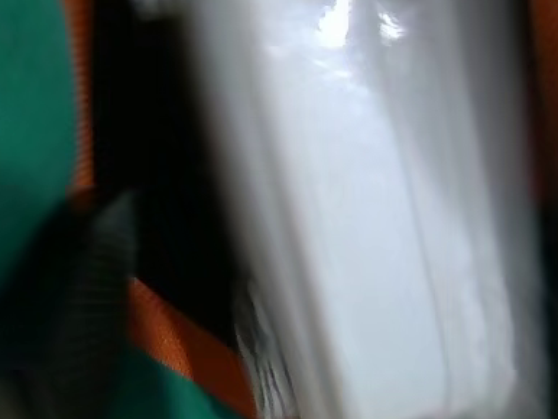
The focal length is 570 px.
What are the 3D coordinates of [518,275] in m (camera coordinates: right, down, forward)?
(0.028, 0.008, 0.068)

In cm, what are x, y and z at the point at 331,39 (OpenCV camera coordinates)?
(0.6, -1.9, 6.3)

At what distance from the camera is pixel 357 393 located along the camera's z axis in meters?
0.07

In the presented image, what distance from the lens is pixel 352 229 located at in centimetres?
6.7

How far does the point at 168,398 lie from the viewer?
3.80 inches

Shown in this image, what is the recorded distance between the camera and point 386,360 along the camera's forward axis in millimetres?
70

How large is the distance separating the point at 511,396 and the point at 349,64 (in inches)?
1.69

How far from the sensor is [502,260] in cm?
6.8

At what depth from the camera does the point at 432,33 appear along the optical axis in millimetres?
65

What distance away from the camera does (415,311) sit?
0.225ft

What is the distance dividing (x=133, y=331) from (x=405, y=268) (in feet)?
0.16

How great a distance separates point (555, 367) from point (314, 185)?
35mm

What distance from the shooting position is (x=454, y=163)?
6.7 cm

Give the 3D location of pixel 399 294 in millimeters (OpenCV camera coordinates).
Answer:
(14, 10, 68)

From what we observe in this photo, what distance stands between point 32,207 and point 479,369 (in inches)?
2.28

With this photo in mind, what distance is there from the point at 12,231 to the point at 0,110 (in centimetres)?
1.5

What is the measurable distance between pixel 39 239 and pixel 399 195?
4.5 centimetres

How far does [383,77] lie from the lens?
0.212 feet
